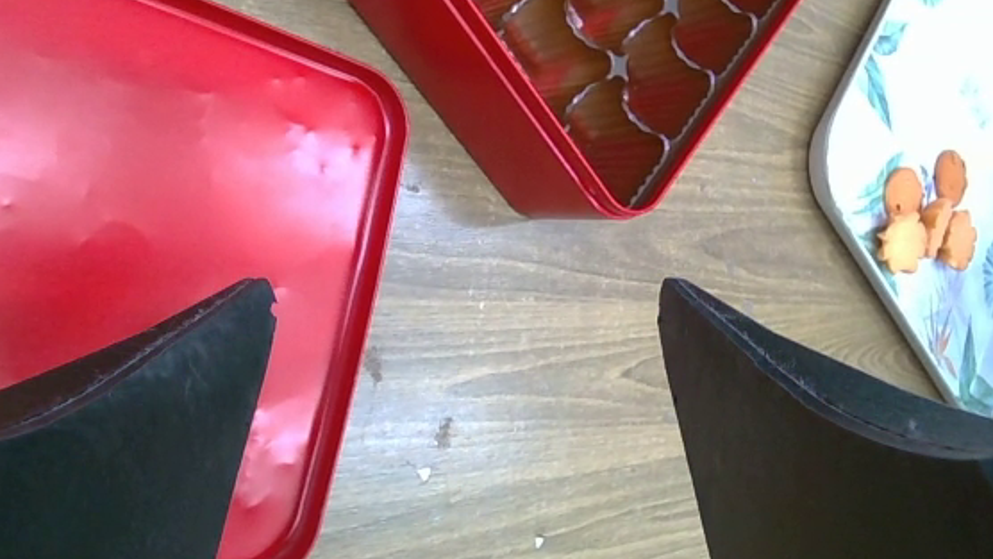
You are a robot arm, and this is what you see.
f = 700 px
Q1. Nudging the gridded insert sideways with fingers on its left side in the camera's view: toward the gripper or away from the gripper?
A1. away from the gripper

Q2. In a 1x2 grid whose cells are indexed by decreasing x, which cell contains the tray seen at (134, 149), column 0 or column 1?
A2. column 1

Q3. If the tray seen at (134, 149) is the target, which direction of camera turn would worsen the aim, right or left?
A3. right

